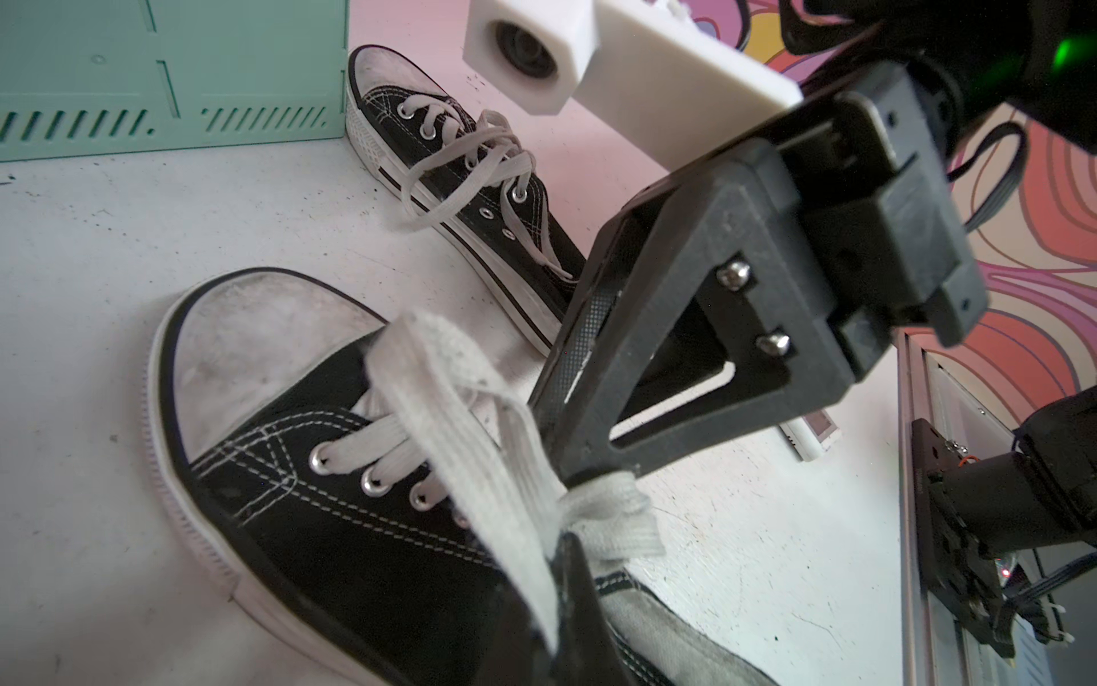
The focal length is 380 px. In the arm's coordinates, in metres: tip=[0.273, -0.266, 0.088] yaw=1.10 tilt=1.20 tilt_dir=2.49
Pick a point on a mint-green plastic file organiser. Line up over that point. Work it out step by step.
Mint-green plastic file organiser: at (120, 75)
Where the gripper would land: (468, 596)
Offset right in the image ≈ -0.181 m
Offset up in the image ≈ 0.157 m
Image right, in the arm's axes = (cos(yaw), sin(yaw)) = (cos(1.10), sin(1.10)) = (0.454, 0.891)
Image up, in the arm's axes = (-sin(yaw), cos(yaw)) = (-0.891, 0.454)
Move = offset right × image right + offset up × image up = -0.181 × (0.454, 0.891) + 0.157 × (-0.891, 0.454) = (-0.222, -0.090) m
New position = tip + move = (0.273, -0.266) + (-0.222, -0.090) = (0.051, -0.356) m
Length of the move = √((-0.222)² + (-0.090)²) = 0.240 m
Lined up before the move (within 0.02 m)? 0.240 ≥ 0.02, so no
